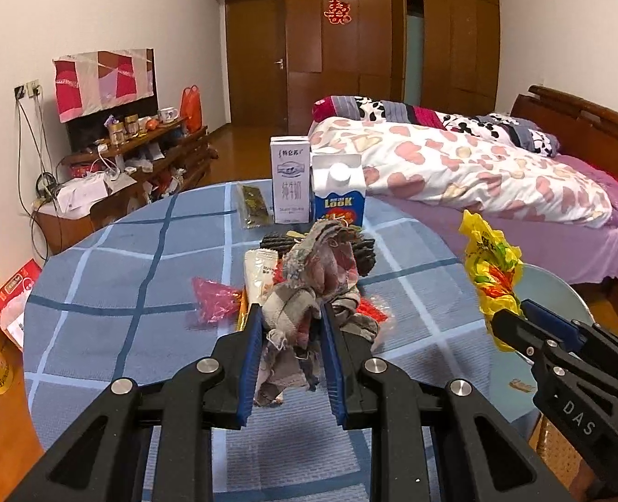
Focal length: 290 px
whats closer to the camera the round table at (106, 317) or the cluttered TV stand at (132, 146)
the round table
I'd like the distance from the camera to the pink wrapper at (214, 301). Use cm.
about 26.9 cm
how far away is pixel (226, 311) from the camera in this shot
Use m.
about 0.274 m
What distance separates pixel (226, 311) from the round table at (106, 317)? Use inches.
about 6.0 in
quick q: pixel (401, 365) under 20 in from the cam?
yes
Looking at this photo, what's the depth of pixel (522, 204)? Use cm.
about 77.1 cm
